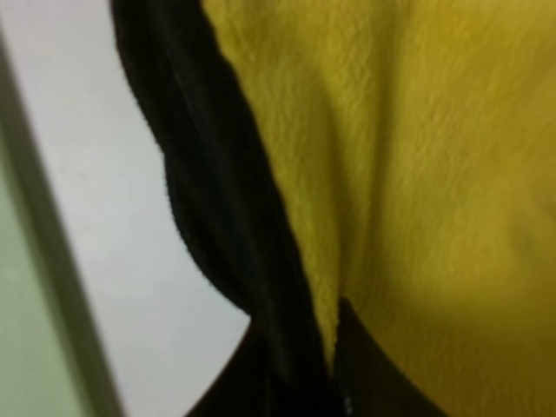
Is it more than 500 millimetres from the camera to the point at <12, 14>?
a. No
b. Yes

a

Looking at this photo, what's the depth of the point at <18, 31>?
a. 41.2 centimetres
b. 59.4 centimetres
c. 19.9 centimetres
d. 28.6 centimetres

c

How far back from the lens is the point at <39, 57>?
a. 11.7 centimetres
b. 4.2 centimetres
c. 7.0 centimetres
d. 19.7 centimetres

d

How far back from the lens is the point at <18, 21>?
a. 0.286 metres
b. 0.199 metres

b

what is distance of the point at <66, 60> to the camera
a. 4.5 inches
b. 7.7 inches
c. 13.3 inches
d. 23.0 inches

b

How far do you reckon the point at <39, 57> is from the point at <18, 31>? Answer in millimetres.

14 millimetres.

